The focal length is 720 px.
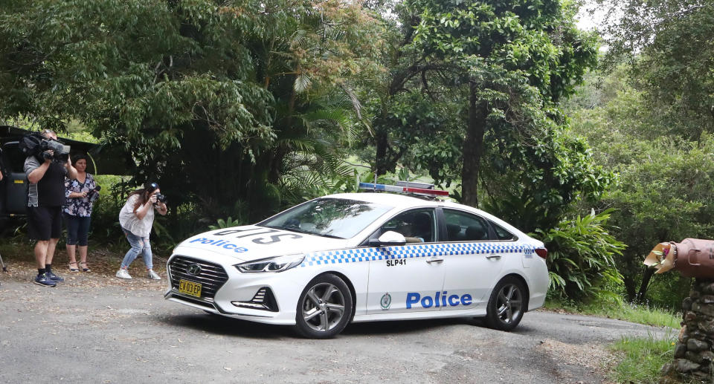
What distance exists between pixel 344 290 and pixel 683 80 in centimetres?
1257

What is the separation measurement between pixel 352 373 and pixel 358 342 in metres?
1.44

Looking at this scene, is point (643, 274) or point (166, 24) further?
point (643, 274)

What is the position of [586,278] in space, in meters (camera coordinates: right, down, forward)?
(4.67, 1.77, 14.62)

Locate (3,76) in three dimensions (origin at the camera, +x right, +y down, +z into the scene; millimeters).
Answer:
(-5828, -1900, 11828)

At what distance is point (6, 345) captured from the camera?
19.2 ft

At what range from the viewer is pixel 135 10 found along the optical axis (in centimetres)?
1077

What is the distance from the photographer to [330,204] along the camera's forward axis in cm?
849

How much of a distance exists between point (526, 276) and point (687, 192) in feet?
50.0

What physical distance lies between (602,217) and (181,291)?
34.5ft

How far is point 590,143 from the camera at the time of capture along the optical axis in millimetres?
25469

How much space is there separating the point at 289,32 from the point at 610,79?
87.7ft

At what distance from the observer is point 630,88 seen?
1087 inches

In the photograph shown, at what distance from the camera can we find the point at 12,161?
12992 mm

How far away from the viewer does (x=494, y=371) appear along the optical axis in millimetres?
6500

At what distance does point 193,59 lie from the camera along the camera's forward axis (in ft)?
40.7

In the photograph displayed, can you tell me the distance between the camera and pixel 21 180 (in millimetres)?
12453

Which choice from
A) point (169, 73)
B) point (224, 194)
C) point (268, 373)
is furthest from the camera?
point (224, 194)

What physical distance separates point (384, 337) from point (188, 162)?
317 inches

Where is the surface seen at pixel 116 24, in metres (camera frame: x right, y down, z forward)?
(-3.67, -2.56, 10.94)

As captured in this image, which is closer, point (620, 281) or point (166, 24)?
point (166, 24)

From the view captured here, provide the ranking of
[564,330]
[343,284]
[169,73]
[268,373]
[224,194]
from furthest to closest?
[224,194]
[169,73]
[564,330]
[343,284]
[268,373]

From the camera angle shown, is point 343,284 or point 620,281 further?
point 620,281
